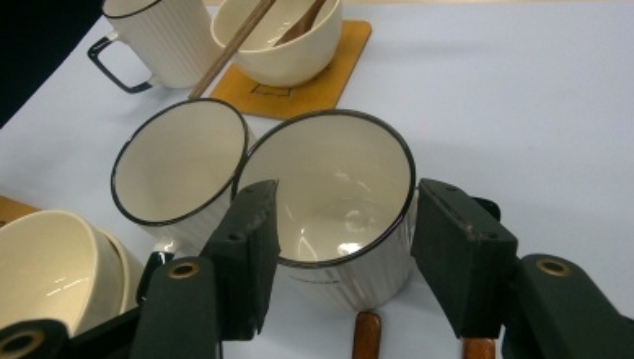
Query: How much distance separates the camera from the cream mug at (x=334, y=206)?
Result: 25.6 cm
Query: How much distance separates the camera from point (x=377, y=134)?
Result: 18.4 cm
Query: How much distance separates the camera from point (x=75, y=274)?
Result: 24.2 cm
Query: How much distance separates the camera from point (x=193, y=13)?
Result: 33.4 cm
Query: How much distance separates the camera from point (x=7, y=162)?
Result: 40.5 cm
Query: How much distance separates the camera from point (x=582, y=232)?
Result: 21.7 cm
